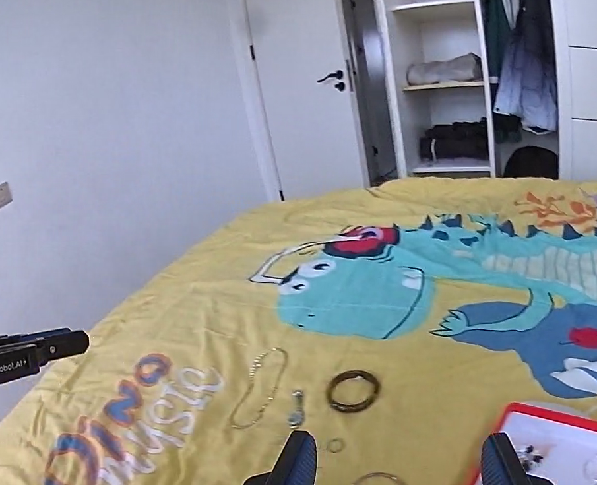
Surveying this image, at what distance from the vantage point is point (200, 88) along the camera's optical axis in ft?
7.513

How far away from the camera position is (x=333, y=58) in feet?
6.356

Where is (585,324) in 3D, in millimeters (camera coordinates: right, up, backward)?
(440, -111, -507)

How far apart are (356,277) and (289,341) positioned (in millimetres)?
224

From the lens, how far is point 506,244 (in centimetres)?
81.0

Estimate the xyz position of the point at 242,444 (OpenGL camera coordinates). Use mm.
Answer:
(-87, -266, -505)

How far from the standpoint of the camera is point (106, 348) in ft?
2.913

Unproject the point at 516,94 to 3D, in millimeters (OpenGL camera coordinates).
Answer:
(806, 636, -1385)

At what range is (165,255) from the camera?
2.100 metres

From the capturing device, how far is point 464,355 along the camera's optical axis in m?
0.533

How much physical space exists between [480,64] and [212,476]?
177.1 centimetres

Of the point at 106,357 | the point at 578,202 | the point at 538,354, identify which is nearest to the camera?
the point at 538,354

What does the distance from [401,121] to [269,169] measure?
4.156ft

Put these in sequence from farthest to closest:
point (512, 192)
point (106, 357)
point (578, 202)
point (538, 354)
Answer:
point (512, 192) → point (578, 202) → point (106, 357) → point (538, 354)

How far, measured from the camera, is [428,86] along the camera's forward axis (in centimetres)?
159.7

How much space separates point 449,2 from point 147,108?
1.496 metres

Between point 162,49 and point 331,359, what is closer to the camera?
point 331,359

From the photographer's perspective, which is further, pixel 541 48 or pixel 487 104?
pixel 487 104

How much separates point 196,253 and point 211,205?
1.095 meters

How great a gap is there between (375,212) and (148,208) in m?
1.308

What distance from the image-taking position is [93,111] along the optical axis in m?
1.706

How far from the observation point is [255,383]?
2.038ft

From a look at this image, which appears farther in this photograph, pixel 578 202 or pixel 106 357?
pixel 578 202
